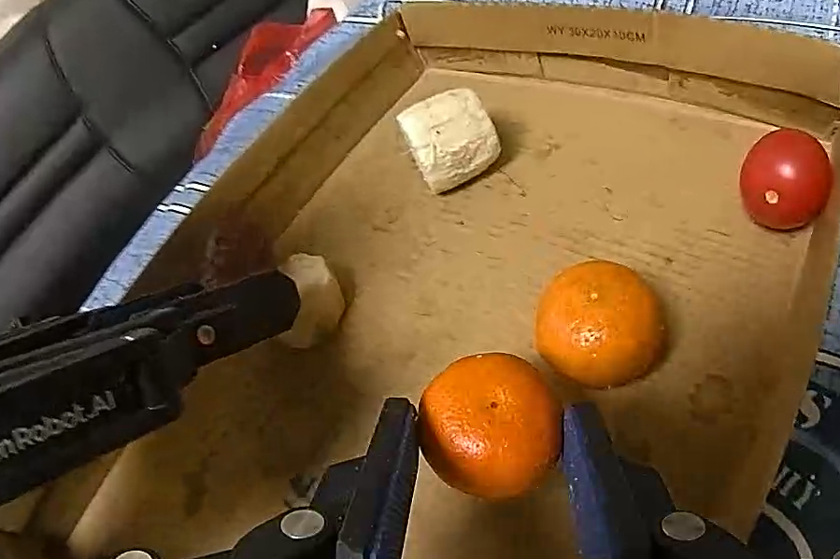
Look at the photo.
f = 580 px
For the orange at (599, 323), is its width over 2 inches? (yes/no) no
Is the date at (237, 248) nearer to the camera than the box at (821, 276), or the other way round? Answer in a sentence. When the box at (821, 276) and the date at (237, 248) are compared by distance to the camera, the closer is the box.
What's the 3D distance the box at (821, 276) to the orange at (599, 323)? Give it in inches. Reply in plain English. Straight-line distance, the box at (821, 276) to the orange at (599, 323): 2.3 inches.
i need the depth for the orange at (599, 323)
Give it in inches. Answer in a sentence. The range from the camera to the orange at (599, 323) is 5.5 inches.
